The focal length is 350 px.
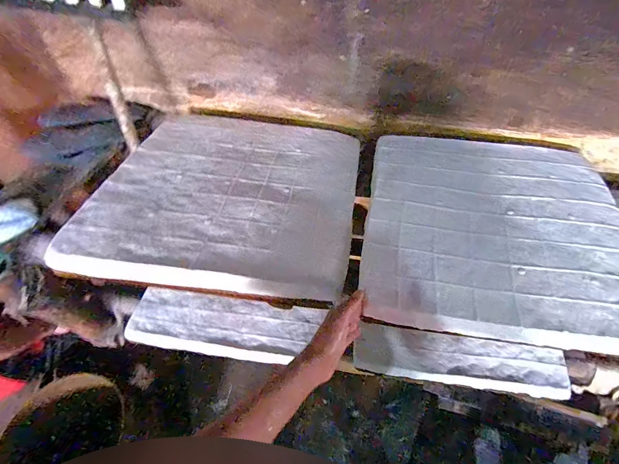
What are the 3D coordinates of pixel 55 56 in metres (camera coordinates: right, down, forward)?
(-0.676, -0.472, 1.006)

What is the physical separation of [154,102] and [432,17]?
79.8cm

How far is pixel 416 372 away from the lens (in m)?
0.815

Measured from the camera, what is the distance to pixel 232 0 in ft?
2.596

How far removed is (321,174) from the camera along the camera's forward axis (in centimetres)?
80.5

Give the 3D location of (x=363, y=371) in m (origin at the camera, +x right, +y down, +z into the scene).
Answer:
(0.135, 0.346, 0.844)

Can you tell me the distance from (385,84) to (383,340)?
2.067 ft

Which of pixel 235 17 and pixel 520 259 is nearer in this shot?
pixel 520 259

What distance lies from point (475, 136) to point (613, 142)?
0.328 metres

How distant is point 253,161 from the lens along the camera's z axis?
833mm

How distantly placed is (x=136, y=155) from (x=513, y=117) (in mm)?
903

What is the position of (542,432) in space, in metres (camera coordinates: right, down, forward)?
(0.746, 0.640, 1.037)

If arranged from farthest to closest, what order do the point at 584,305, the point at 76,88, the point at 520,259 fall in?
1. the point at 76,88
2. the point at 520,259
3. the point at 584,305

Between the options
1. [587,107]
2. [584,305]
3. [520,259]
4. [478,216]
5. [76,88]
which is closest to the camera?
[584,305]

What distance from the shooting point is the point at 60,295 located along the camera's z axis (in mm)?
843

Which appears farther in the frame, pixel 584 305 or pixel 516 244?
pixel 516 244

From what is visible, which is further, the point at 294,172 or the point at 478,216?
the point at 294,172

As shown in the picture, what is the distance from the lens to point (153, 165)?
80.9 centimetres

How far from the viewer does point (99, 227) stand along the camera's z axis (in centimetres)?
67.2

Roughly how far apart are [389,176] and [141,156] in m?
0.565

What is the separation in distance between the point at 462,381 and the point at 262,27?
3.146ft

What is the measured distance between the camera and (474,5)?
26.48 inches

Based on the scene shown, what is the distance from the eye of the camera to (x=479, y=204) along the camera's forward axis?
0.705 meters
